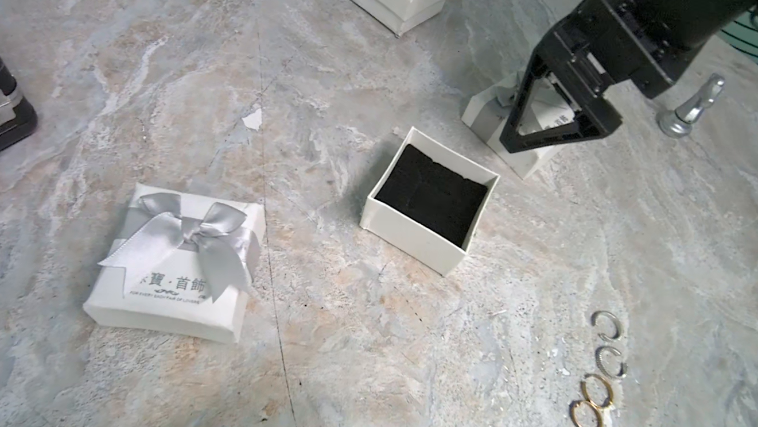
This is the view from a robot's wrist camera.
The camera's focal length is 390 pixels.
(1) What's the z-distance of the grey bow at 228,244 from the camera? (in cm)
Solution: around 21.2 centimeters
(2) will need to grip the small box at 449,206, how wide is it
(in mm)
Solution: around 74 millimeters
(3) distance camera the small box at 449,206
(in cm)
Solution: around 27.7 centimeters
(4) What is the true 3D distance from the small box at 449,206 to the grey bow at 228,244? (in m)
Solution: around 0.155 meters
